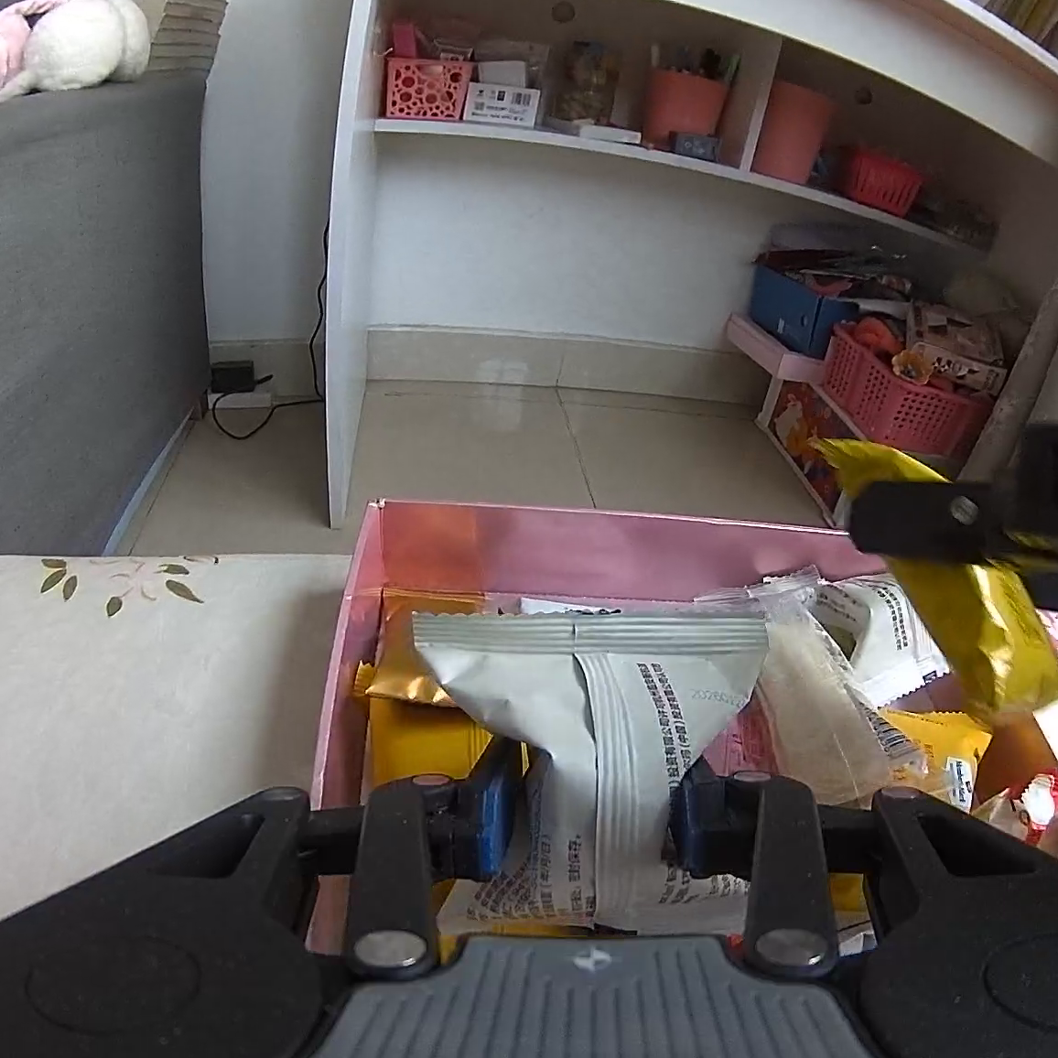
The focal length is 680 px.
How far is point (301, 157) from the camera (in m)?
0.76
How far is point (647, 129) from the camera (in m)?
0.78
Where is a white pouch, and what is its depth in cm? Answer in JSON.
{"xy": [618, 702], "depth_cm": 12.8}
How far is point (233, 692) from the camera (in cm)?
22.3
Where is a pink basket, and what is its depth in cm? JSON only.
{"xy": [419, 86], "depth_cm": 63.5}
